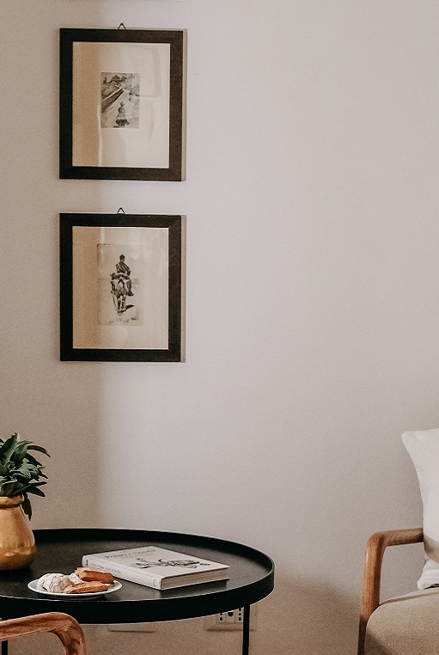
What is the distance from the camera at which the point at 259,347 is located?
3.38 meters

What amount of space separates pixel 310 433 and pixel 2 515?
1.09 m

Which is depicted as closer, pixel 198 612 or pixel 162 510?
pixel 198 612

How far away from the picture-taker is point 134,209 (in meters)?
3.37

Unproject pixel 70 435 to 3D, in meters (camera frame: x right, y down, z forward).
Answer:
(-0.40, 0.29, 3.37)

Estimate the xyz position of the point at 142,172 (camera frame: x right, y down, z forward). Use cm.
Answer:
(-20, -40, 336)

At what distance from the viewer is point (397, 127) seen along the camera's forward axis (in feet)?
11.1

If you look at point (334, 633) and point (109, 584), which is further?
point (334, 633)

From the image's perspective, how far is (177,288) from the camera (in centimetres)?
336

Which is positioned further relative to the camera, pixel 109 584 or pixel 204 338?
pixel 204 338

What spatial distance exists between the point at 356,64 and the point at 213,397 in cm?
95

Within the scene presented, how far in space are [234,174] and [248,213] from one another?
0.36 feet

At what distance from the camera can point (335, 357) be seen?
339 cm

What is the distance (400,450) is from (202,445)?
1.79ft

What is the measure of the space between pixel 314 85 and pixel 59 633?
5.67ft

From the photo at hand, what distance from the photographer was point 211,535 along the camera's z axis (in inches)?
134

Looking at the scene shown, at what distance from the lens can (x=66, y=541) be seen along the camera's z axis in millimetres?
2940

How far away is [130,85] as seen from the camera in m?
3.36

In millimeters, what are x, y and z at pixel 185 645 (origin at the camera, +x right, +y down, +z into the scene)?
(-96, 874, 3380)

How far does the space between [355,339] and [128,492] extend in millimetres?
741

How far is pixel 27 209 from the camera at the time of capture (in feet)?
11.0
